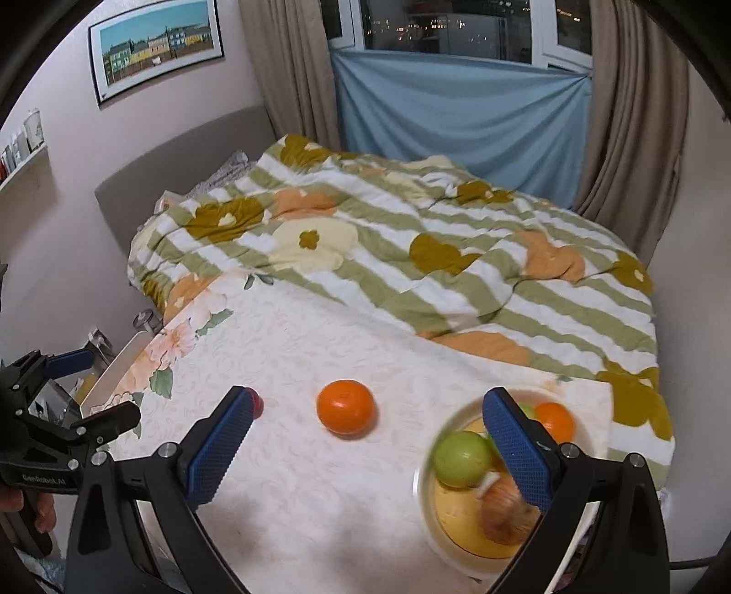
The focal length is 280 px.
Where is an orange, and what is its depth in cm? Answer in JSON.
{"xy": [346, 405], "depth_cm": 25.8}
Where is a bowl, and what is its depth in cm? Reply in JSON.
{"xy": [425, 495], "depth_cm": 20.6}
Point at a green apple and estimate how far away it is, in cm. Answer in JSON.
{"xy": [463, 456], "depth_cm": 20.2}
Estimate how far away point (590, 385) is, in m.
0.26
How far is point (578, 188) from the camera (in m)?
0.95
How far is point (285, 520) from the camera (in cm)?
21.6
